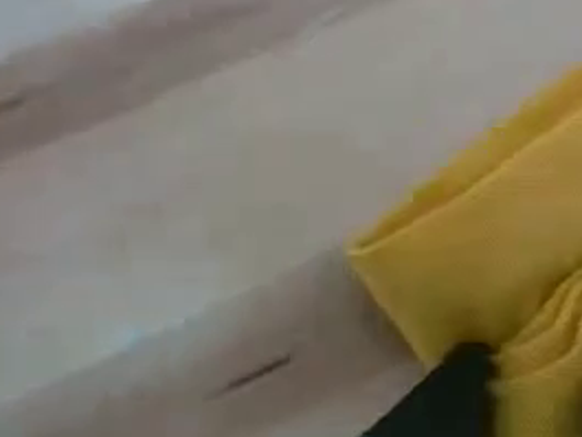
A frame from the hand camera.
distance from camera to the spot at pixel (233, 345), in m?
approximately 0.114 m

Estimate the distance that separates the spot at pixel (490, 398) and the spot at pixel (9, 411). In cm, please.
approximately 7.2 cm

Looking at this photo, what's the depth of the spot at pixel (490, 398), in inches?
approximately 3.8 in

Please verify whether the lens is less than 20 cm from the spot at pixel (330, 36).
yep

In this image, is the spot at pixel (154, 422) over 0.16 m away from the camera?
nope

